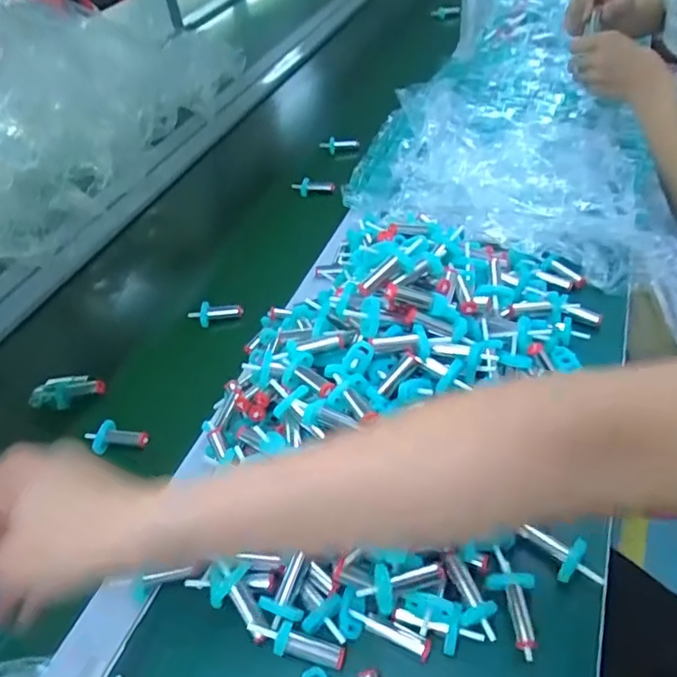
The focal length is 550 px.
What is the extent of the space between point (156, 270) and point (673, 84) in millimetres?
789

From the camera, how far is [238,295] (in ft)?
3.140

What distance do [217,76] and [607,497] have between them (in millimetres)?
1068

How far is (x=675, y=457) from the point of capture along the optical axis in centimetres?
25.1

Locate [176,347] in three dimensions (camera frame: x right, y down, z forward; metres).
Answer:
(-0.284, 0.015, 0.969)

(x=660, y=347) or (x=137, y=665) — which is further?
(x=660, y=347)

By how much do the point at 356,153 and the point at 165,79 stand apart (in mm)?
457

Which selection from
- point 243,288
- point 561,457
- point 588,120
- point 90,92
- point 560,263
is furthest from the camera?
point 243,288

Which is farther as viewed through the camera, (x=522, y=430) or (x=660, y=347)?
(x=660, y=347)

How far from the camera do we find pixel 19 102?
2.507 feet

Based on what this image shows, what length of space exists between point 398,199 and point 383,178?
116 mm

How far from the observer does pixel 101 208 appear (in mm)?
788

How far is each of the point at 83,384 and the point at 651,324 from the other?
70.1 centimetres

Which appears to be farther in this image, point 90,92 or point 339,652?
point 90,92

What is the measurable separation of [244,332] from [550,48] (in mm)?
698

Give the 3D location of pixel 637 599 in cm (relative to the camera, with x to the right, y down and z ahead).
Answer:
(24.6, 21.5, 45.6)

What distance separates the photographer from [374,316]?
16.89 inches

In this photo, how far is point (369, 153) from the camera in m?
0.806

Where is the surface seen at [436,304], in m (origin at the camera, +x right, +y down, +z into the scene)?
(0.077, -0.027, 0.439)

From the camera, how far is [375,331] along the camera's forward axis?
0.433 m

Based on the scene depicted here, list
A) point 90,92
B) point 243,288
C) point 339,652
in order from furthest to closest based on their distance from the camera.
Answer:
point 243,288
point 90,92
point 339,652

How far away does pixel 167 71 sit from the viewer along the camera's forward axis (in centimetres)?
103.8

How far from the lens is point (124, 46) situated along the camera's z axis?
84.6 centimetres
